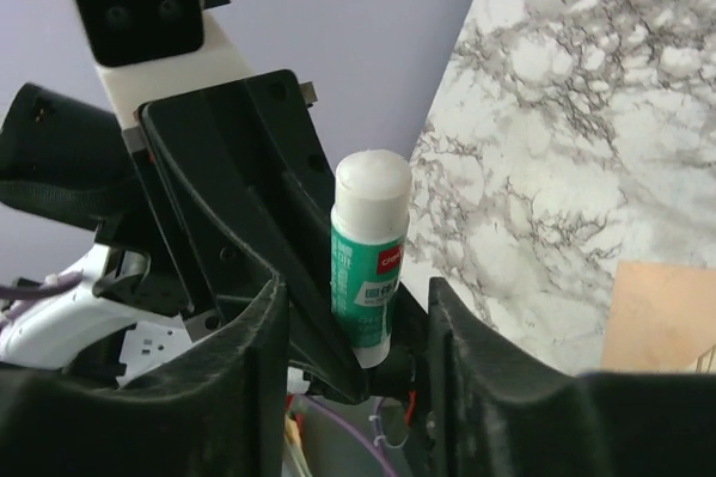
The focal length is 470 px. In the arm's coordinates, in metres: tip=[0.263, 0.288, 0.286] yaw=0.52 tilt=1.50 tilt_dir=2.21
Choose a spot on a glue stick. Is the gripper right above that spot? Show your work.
Glue stick: at (373, 188)
Spot straight below the gripper: (400, 295)
Error right in the picture ≈ 0.048 m, ignoring height (the point only appears left of the landing spot because of the viewpoint)
Error up in the picture ≈ -0.001 m
Picture right, in the arm's axes = (cos(yaw), sin(yaw)) = (cos(0.52), sin(0.52)) = (0.868, 0.497)
Picture up, in the arm's axes = (-sin(yaw), cos(yaw)) = (-0.497, 0.868)
Move = error right · picture right + error up · picture up = 0.048 · (0.868, 0.497) + (-0.001) · (-0.497, 0.868) = (0.042, 0.023) m
New position = tip + move = (0.263, 0.288) + (0.042, 0.023) = (0.305, 0.311) m
Distance to move = √(0.042² + 0.023²) = 0.048 m
Lined up (within 0.02 m)? 0.048 ≥ 0.02, so no
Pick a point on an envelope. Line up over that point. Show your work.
Envelope: at (678, 318)
Spot straight below the gripper: (400, 295)
Error right in the picture ≈ -0.049 m, ignoring height (the point only appears right of the landing spot because of the viewpoint)
Error up in the picture ≈ 0.055 m, ignoring height (the point only appears below the landing spot because of the viewpoint)
Picture right, in the arm's axes = (cos(yaw), sin(yaw)) = (cos(0.52), sin(0.52)) = (0.868, 0.497)
Picture up, in the arm's axes = (-sin(yaw), cos(yaw)) = (-0.497, 0.868)
Move = error right · picture right + error up · picture up = -0.049 · (0.868, 0.497) + 0.055 · (-0.497, 0.868) = (-0.070, 0.023) m
New position = tip + move = (0.263, 0.288) + (-0.070, 0.023) = (0.193, 0.311) m
Distance to move = √((-0.070)² + 0.023²) = 0.074 m
Already lined up (within 0.02 m)? 0.074 ≥ 0.02, so no
